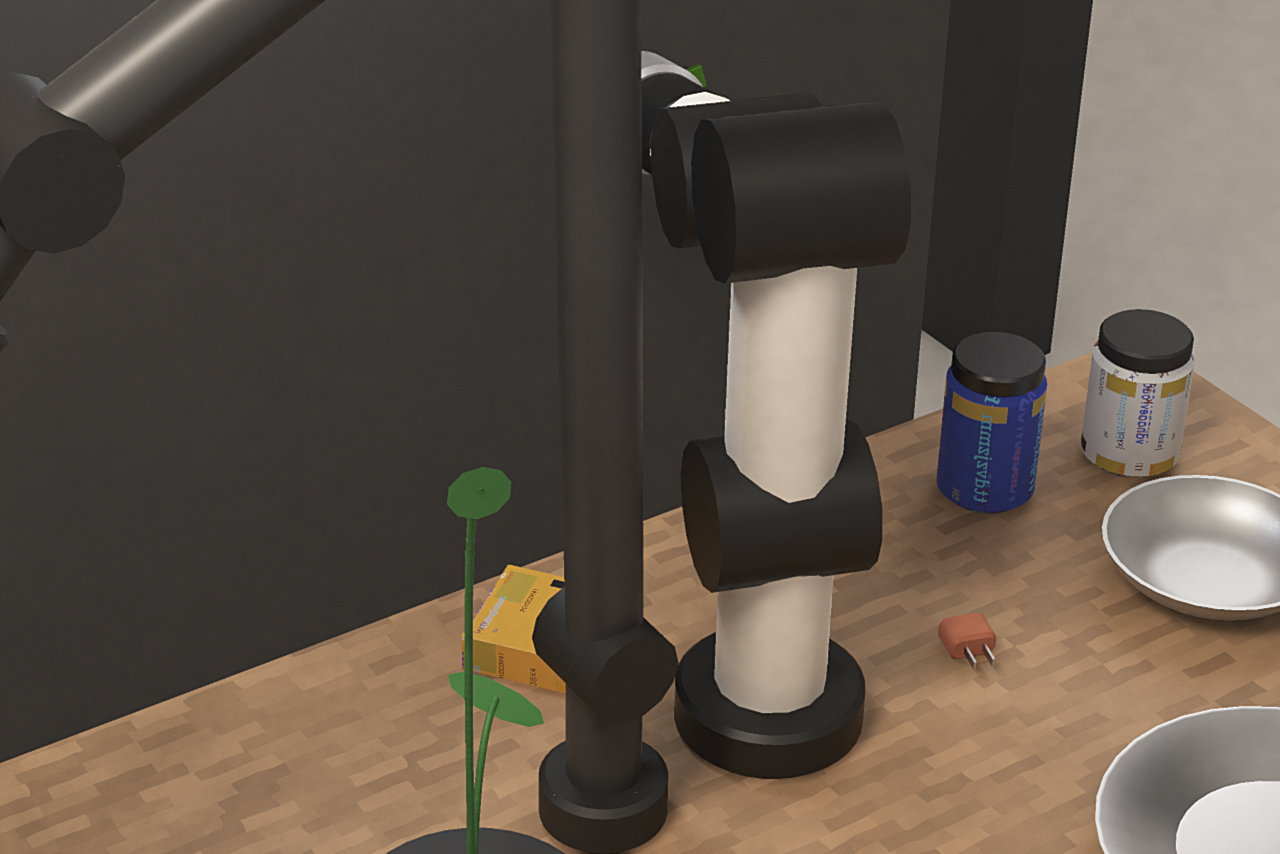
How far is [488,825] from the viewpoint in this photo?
62.30 inches

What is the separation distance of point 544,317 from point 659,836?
0.595 meters

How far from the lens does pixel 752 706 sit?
1619 mm

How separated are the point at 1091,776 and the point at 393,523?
669 millimetres

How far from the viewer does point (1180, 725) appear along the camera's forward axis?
1.636 m

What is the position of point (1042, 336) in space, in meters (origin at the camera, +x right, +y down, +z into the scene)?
(0.522, -0.117, 3.428)

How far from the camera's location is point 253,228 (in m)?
1.868

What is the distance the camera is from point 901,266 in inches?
89.31

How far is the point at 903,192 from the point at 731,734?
0.374 metres

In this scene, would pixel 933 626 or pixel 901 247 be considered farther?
pixel 933 626

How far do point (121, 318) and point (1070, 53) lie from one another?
1.659m

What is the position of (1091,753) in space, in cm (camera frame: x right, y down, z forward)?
(28.1, 20.3, 164.5)

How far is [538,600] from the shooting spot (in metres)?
1.719

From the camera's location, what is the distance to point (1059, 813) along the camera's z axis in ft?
5.246

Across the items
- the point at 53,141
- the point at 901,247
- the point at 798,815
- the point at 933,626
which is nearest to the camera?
the point at 53,141

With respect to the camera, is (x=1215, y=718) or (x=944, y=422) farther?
(x=944, y=422)

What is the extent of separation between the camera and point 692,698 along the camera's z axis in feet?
5.343
